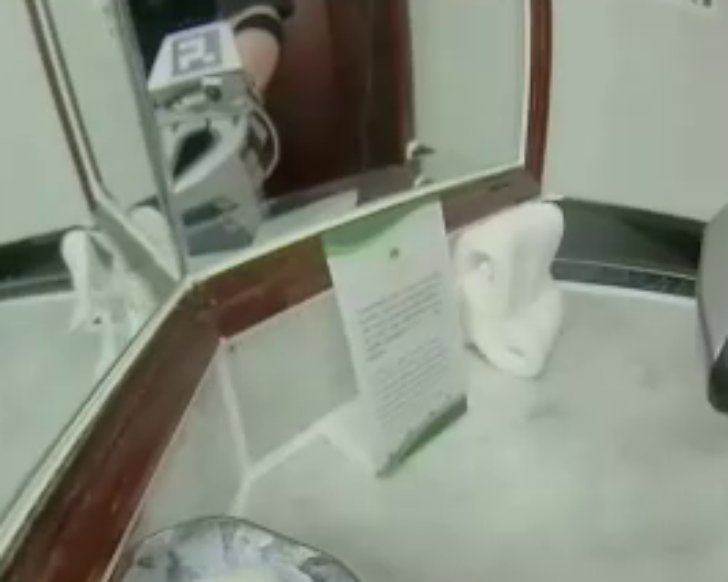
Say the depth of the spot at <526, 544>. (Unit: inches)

8.4 in

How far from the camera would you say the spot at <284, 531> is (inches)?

8.2 in

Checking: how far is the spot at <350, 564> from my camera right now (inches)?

7.7 in

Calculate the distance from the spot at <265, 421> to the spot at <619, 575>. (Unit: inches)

9.3 in

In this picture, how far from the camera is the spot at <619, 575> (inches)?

7.8 in

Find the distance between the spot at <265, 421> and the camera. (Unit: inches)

9.6 in

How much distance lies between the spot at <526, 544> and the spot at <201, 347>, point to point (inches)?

8.4 in

